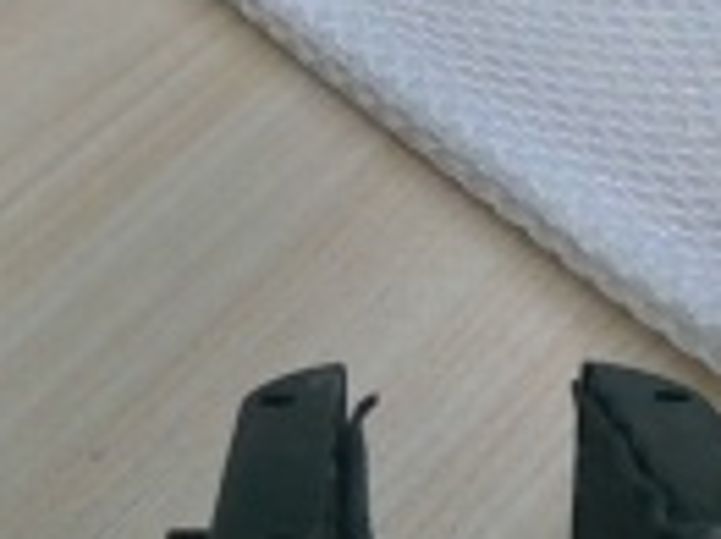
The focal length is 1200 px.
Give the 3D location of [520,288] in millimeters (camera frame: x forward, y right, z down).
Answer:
(162, 22, 3)

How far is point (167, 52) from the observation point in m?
0.188

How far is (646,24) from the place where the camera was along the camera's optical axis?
180 millimetres

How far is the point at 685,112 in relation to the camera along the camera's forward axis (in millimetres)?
172

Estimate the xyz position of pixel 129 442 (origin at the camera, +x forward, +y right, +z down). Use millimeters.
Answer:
(157, -30, 23)

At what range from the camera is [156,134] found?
180 millimetres

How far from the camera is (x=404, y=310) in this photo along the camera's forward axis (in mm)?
162

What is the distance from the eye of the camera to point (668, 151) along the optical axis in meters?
0.169

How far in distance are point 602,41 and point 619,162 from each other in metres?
0.021

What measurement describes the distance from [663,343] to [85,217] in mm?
83

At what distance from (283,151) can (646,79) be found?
5.3 centimetres

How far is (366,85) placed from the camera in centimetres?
17.6

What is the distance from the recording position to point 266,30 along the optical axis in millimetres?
188

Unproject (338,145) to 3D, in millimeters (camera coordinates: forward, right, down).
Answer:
(177, -3, -18)

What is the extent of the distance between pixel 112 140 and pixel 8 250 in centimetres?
2.3

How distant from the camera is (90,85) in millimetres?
186

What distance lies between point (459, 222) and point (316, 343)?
0.088ft
